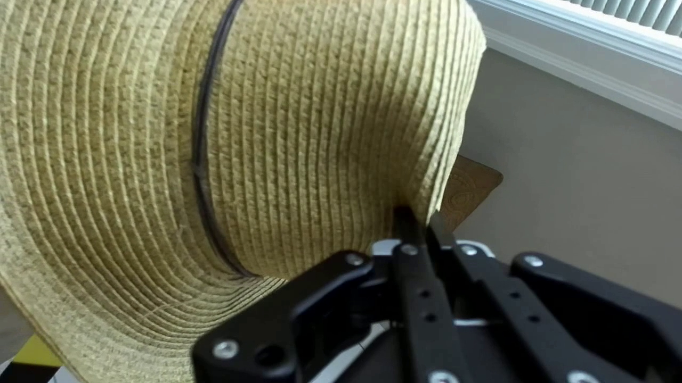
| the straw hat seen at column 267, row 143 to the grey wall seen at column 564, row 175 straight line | 87 centimetres |
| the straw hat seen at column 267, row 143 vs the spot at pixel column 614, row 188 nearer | the straw hat seen at column 267, row 143 |
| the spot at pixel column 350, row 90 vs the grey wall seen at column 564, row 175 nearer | the spot at pixel column 350, row 90 |
